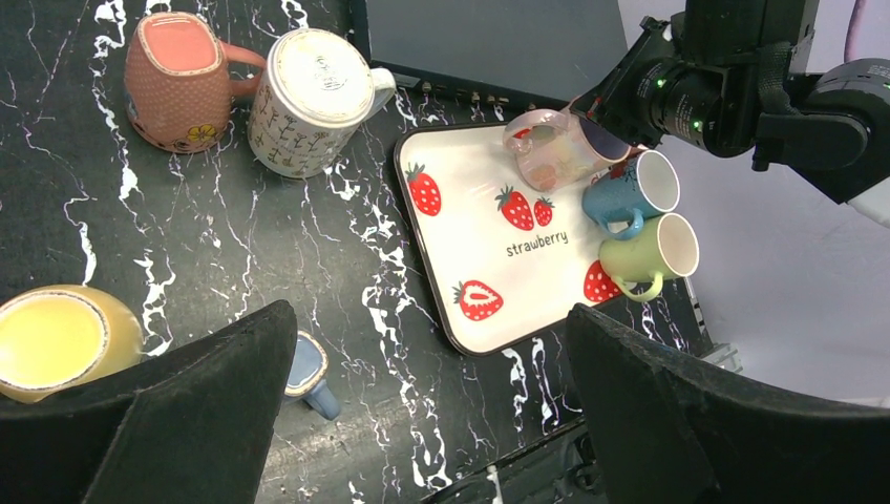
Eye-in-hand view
The off-center distance of the yellow mug @ (69, 330) from the gripper centerline is 20.5 centimeters to the left.
In the gripper's forward direction, the gap from the tips to the yellow mug @ (69, 330) measures 4.8 centimeters.
